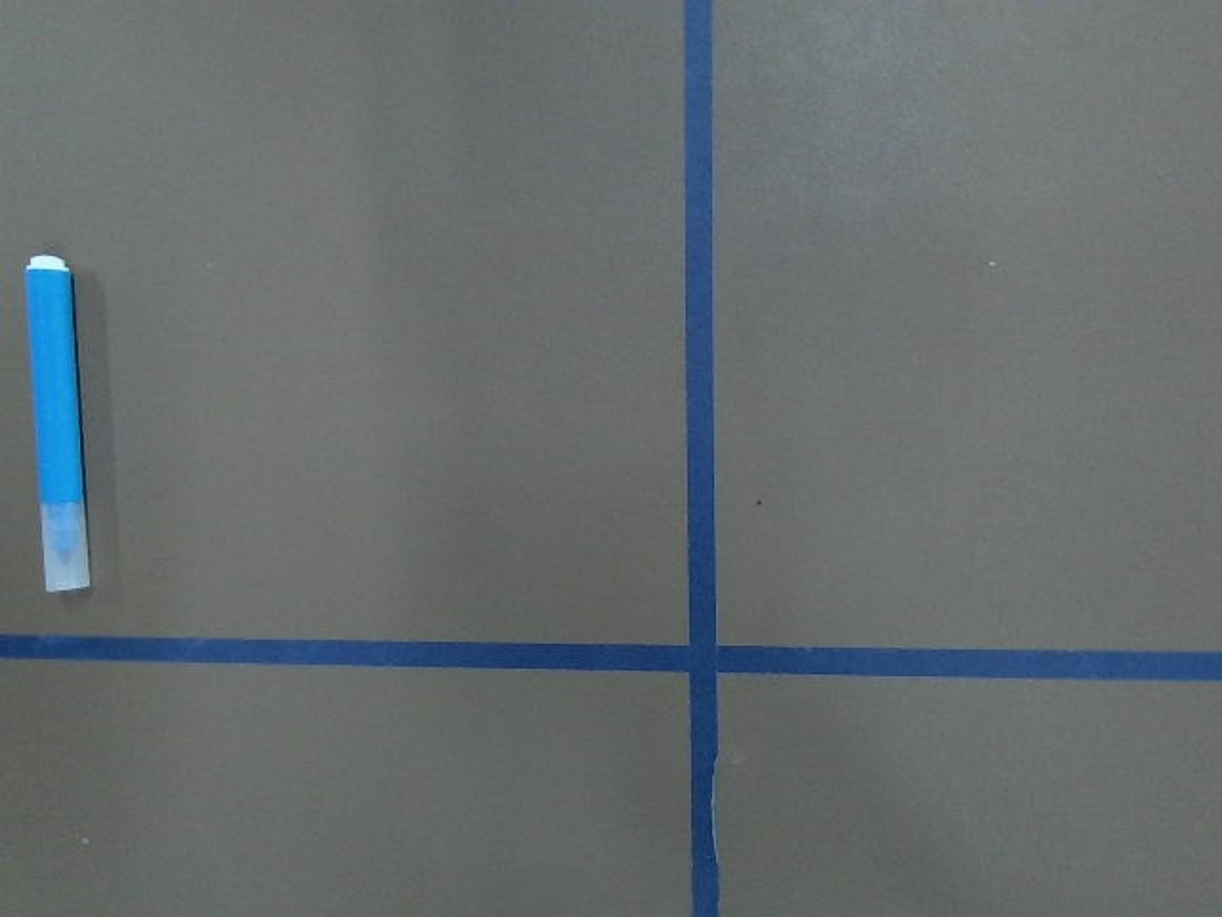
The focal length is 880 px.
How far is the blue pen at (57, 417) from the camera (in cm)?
35.4
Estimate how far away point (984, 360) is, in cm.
31.0
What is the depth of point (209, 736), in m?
0.357
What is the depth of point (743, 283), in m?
0.322
